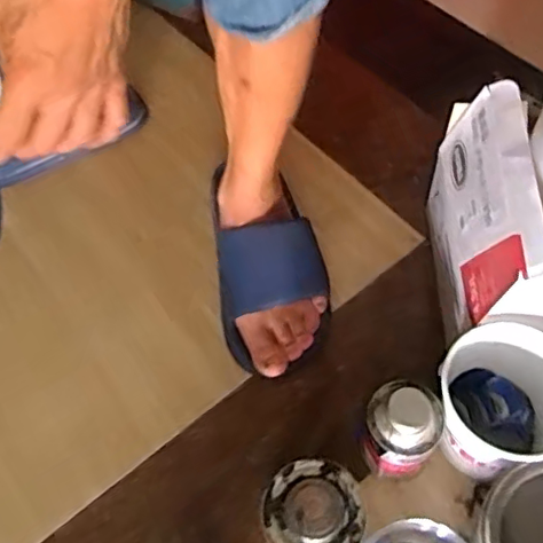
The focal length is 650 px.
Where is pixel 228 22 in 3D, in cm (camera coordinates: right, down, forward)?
(-3.3, -18.9, 48.4)

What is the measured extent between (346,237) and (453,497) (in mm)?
307

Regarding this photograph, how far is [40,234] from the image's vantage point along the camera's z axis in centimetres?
80.6

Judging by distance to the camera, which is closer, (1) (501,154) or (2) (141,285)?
(1) (501,154)

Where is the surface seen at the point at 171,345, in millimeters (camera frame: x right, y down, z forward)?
(-111, 81, 723)

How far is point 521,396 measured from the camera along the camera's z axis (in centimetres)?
63.4

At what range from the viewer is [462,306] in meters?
0.614

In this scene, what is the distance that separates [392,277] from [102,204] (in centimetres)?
37.4

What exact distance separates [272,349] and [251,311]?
0.047m

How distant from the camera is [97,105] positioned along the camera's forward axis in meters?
0.439

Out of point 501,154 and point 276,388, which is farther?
point 276,388

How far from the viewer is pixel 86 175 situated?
847mm

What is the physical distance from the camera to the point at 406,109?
34.31 inches

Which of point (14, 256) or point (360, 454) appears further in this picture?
point (14, 256)

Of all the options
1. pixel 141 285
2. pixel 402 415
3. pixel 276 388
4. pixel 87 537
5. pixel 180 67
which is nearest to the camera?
pixel 402 415

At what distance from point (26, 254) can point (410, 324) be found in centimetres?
46.4

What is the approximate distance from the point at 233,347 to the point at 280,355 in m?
0.057

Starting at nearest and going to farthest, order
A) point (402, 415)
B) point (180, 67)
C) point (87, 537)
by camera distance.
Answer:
point (402, 415) < point (87, 537) < point (180, 67)

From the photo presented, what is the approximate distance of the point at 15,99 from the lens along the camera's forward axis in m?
0.395

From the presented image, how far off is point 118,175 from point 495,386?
0.522 m

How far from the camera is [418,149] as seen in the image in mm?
854

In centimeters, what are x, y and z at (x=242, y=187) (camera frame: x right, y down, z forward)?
(-3.0, -8.7, 66.6)

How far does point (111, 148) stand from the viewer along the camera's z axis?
2.820 ft
